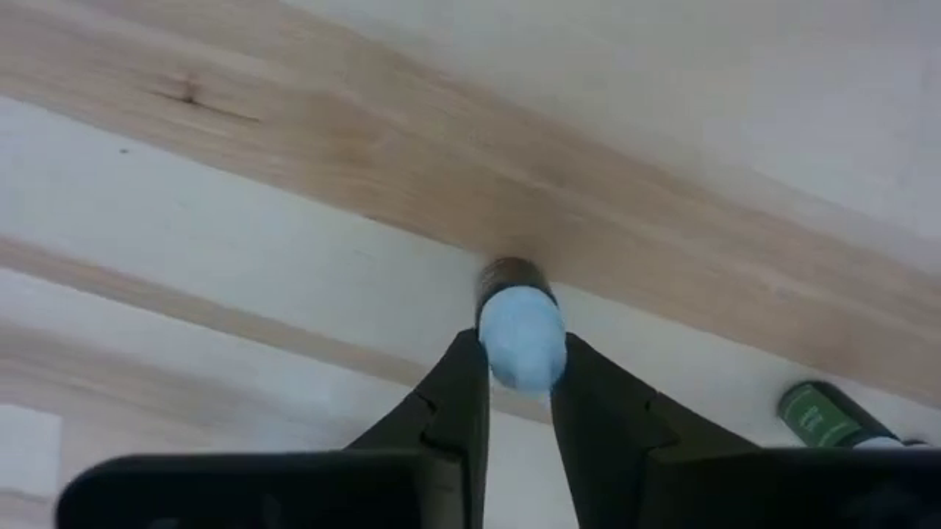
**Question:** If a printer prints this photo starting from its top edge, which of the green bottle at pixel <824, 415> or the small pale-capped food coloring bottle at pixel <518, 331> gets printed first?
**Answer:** the small pale-capped food coloring bottle

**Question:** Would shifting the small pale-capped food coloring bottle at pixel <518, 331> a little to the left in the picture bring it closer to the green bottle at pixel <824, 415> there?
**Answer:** no

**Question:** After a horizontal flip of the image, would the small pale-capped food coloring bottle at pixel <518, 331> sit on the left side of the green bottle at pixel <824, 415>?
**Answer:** no

